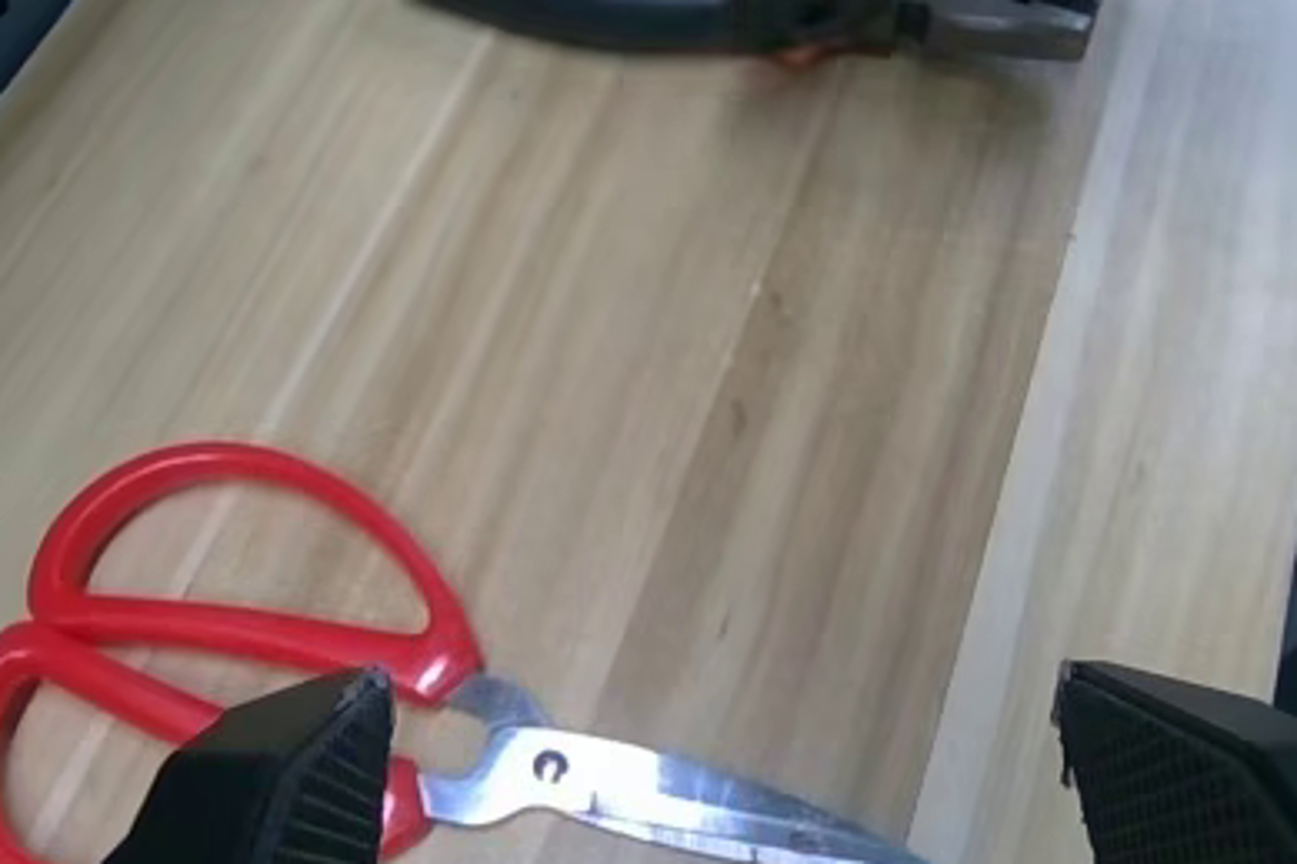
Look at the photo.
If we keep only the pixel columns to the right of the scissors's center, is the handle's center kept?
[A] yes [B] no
[B] no
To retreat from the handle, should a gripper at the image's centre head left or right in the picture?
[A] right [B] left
[A] right
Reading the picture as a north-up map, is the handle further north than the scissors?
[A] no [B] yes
[B] yes
